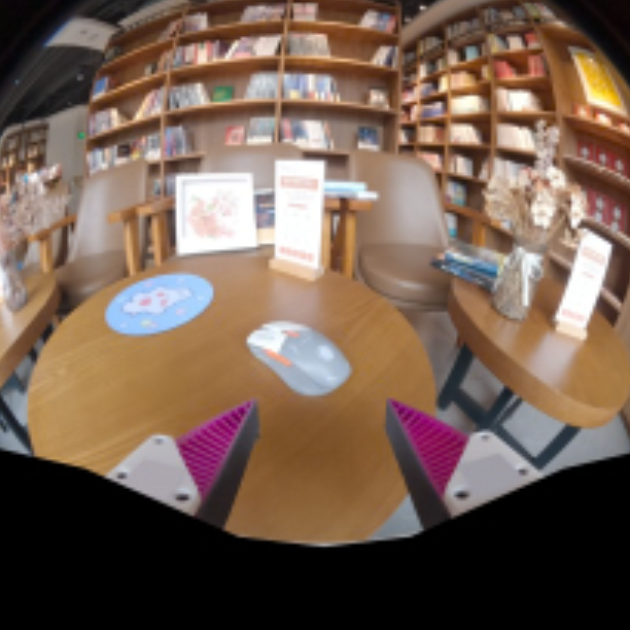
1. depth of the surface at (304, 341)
0.294 m
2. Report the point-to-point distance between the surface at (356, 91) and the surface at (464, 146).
1.318 m
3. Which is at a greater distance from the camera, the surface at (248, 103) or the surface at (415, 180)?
the surface at (248, 103)
